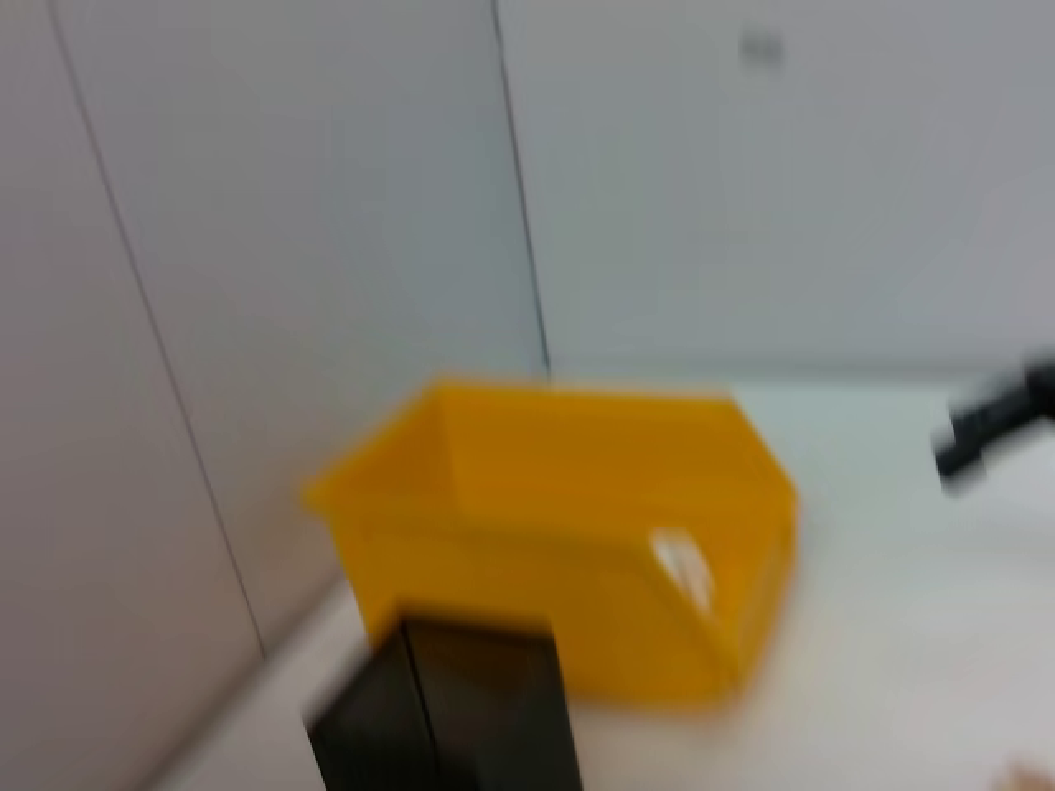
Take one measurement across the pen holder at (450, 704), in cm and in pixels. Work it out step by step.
Physical size ≈ 9.5 cm
Edge pixels: (327, 704), (566, 704)
Size in pixels = 566 − 327 = 239 px
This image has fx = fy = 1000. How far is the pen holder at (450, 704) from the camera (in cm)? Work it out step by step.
Depth = focal length × physical size ÷ size in pixels = 1000 × 9.5 ÷ 239 = 39.7 cm
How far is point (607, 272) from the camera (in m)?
0.84
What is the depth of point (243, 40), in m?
0.53
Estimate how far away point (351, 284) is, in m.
0.62
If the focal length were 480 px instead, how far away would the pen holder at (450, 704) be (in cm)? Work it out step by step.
Depth = focal length × physical size ÷ size in pixels = 480 × 9.5 ÷ 239 = 19.1 cm
